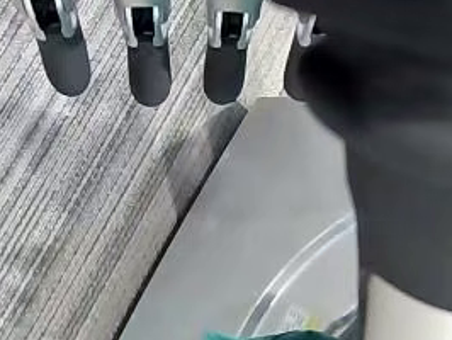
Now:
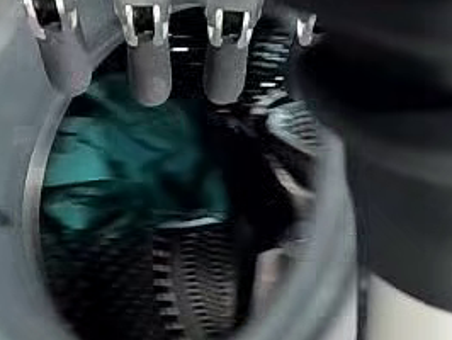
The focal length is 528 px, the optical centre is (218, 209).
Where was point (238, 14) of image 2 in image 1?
on the gripper
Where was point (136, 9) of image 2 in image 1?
on the gripper
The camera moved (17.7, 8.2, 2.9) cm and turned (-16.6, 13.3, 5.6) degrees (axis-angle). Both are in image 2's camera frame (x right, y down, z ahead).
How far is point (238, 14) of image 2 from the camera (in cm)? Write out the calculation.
Same point in image 1: it moves with the camera, so can't triangulate
Depth ≈ 14.4 cm
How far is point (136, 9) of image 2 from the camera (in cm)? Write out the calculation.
Same point in image 1: it moves with the camera, so can't triangulate
Depth ≈ 16.1 cm
